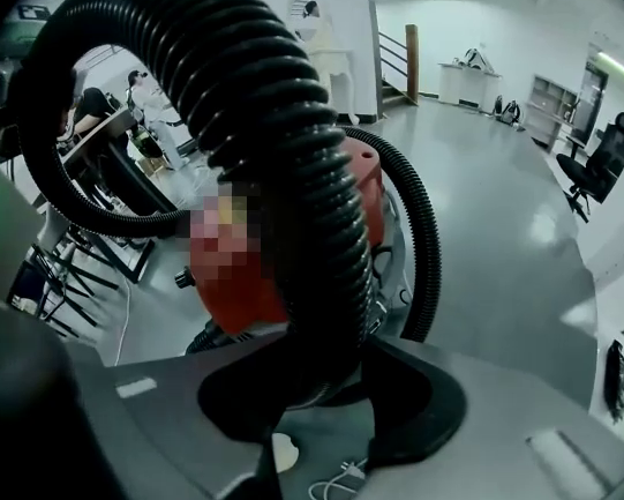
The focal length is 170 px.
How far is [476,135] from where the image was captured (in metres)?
1.096

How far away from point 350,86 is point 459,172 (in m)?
1.361

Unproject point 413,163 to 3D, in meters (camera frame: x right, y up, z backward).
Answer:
(0.630, 0.550, -0.920)

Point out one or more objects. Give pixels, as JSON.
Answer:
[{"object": "hose", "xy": [252, 97]}]

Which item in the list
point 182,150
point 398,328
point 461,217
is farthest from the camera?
point 182,150

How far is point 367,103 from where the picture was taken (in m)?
1.400

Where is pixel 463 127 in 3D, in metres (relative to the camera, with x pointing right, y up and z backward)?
(1.633, 1.366, -1.259)

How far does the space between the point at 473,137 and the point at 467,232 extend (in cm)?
145.1

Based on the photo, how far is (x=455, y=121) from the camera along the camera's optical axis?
1.400 m

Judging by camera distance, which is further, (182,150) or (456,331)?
(182,150)

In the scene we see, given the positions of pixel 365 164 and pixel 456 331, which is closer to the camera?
pixel 365 164

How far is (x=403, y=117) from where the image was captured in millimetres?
1610

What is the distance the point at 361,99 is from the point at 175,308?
221.5 centimetres

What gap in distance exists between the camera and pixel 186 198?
1360 mm

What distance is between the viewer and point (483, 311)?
0.369m

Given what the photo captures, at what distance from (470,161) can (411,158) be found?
0.447 meters

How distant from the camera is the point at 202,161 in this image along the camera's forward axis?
2001 mm

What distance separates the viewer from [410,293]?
0.444 m
